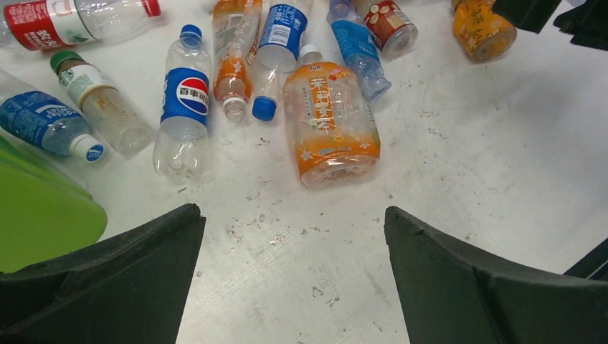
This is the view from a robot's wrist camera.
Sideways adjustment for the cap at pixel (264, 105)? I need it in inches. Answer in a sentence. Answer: The lateral shift required before the jaws line up with the cap at pixel (264, 105) is 1.8 in to the left.
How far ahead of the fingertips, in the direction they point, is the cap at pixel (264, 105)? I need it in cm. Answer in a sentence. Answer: The gripper's remaining advance to be level with the cap at pixel (264, 105) is 24.1 cm.
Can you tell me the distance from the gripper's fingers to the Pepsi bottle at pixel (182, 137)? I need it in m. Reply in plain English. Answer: Straight-line range from the fingertips to the Pepsi bottle at pixel (182, 137): 0.272 m.
